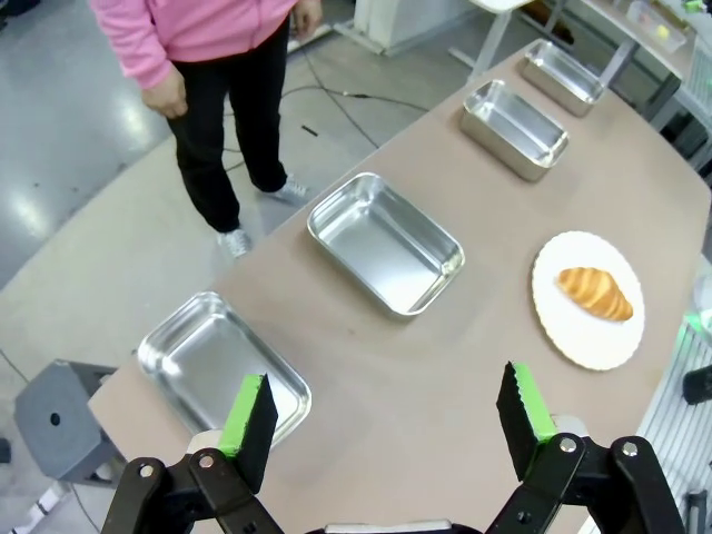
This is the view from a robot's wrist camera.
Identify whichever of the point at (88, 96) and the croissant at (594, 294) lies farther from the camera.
the point at (88, 96)
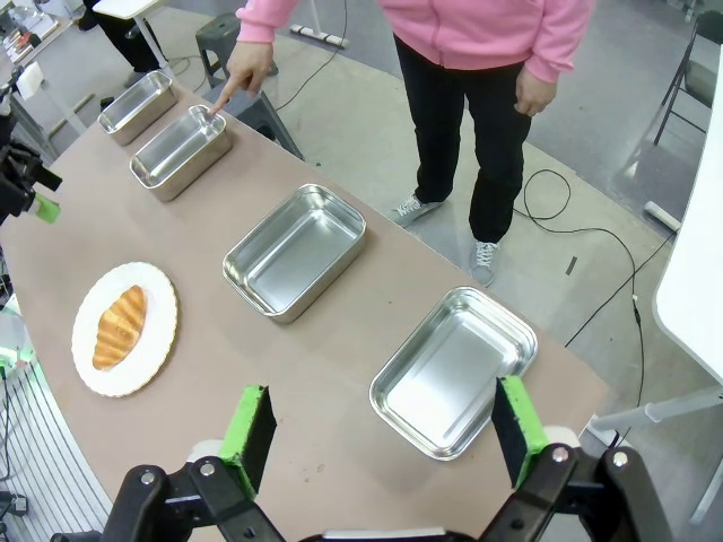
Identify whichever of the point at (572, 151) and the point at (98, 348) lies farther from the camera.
the point at (572, 151)
